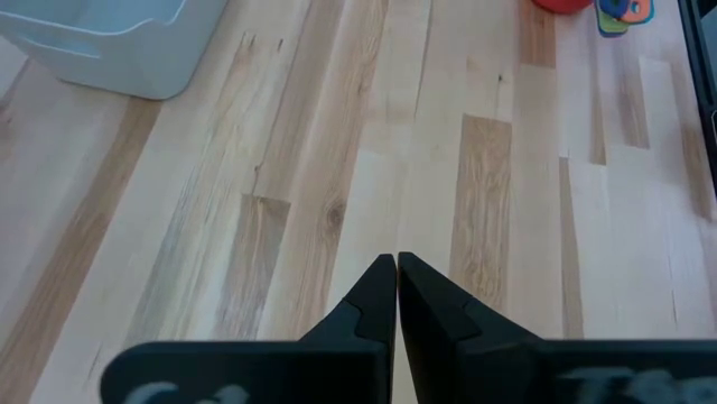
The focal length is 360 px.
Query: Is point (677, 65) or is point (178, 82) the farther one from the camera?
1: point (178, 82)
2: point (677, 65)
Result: 2
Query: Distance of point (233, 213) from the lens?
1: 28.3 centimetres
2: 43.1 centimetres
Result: 1
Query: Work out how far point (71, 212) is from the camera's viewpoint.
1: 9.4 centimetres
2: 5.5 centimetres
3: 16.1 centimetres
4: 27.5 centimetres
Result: 4
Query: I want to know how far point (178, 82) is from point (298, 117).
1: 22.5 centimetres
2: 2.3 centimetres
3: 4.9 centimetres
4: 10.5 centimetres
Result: 4
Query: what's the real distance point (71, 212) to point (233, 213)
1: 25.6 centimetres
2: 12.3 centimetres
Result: 2
